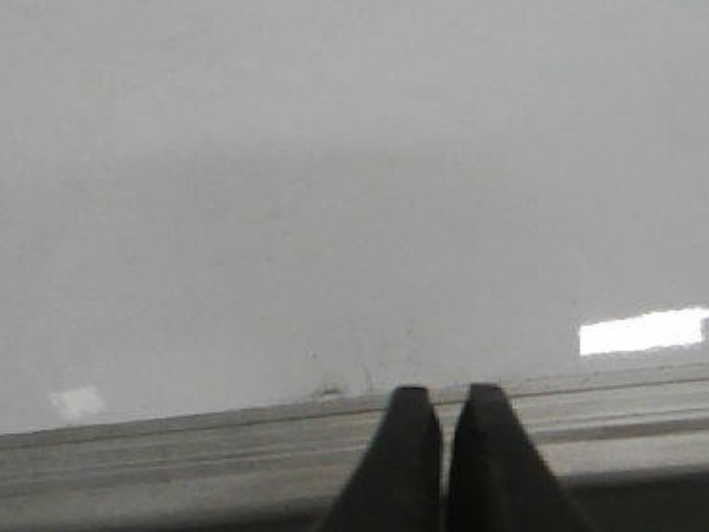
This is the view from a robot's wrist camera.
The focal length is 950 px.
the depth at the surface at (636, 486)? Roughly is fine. 18 cm
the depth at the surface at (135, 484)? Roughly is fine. 20 cm
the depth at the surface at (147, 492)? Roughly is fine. 20 cm
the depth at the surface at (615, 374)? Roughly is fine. 18 cm
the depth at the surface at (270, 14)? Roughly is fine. 20 cm
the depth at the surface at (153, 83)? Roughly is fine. 20 cm
